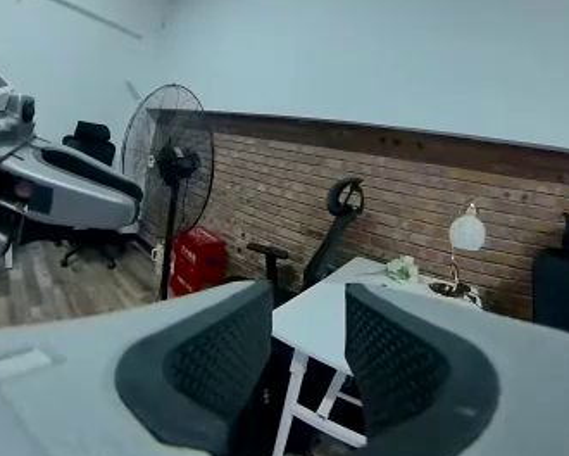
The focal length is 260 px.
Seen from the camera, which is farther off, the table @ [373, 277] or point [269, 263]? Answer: point [269, 263]
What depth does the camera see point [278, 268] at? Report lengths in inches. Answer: about 65.9 inches
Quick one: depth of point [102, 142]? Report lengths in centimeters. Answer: about 215.0 centimeters
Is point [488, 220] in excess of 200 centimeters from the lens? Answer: nope
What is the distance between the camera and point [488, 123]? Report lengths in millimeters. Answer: about 821 millimeters
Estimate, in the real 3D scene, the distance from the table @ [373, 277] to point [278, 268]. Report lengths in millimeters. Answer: about 717 millimeters
